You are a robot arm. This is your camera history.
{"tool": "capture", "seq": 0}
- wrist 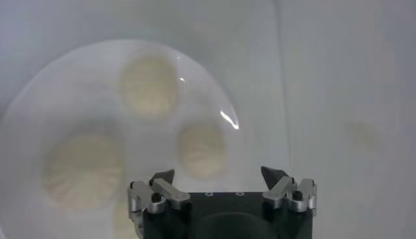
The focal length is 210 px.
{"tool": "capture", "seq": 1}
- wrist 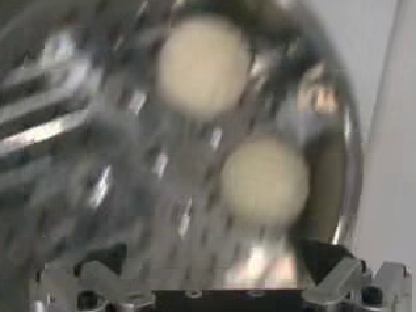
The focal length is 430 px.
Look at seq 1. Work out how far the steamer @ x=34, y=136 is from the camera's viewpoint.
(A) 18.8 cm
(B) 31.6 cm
B
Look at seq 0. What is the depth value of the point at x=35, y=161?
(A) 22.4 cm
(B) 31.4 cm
A
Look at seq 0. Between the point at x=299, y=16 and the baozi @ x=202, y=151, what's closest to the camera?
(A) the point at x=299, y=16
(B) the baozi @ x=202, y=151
B
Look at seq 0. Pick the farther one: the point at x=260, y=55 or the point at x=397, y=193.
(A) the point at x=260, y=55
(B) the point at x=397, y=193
A
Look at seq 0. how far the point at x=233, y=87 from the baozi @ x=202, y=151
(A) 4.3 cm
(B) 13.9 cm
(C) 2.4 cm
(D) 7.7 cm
B
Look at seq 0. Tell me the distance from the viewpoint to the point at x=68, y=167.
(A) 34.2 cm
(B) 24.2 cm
B
